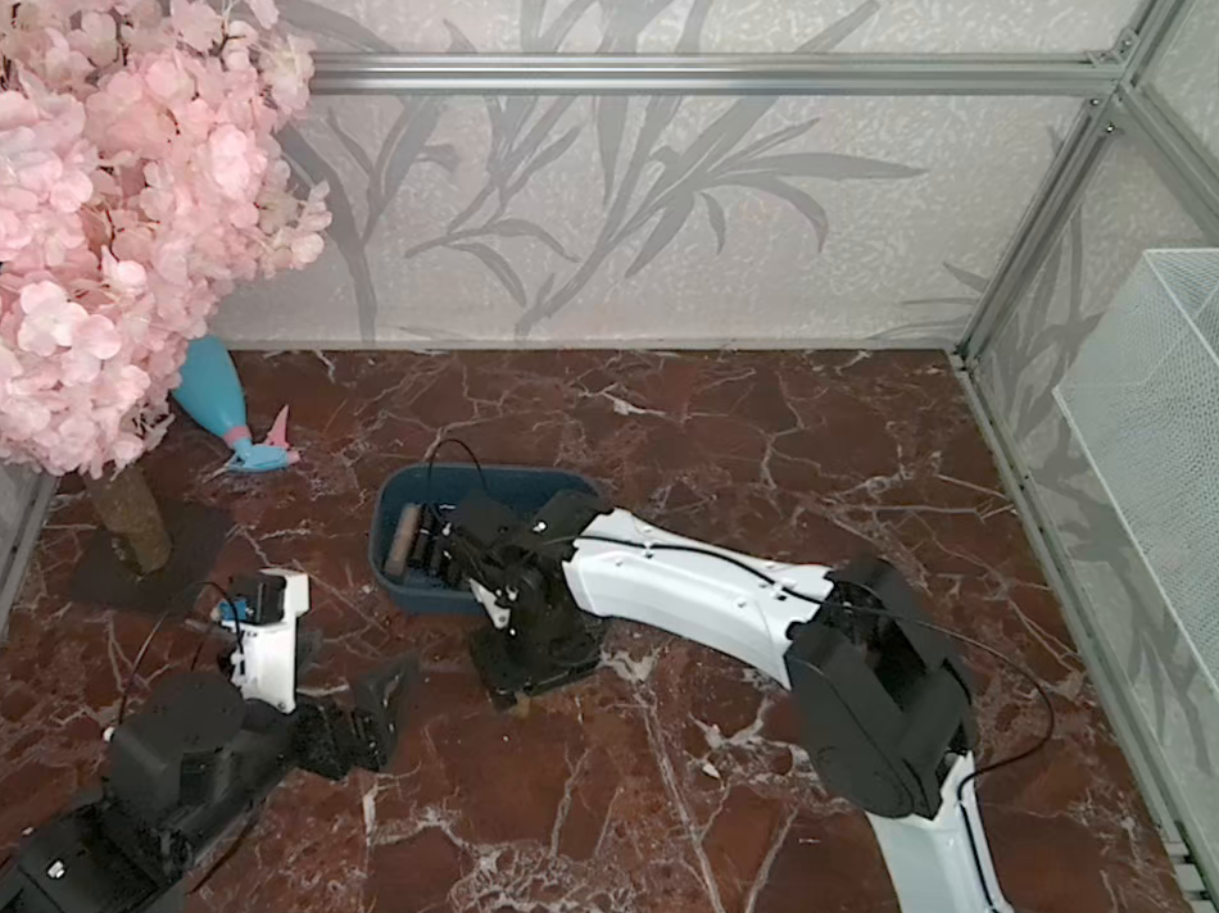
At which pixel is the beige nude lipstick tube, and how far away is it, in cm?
(398, 564), 101.0 cm
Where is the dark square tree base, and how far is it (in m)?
(103, 575), 1.008 m
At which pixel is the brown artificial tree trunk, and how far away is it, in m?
(125, 505), 0.921 m
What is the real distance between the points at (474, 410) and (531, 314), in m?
0.16
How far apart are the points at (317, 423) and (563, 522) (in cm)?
54.7
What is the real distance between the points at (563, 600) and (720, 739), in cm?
33.7
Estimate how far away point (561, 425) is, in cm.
115.6
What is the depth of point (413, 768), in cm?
88.4
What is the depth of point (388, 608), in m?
0.99
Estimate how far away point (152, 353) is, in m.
0.70
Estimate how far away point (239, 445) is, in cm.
110.7
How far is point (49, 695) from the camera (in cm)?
93.5
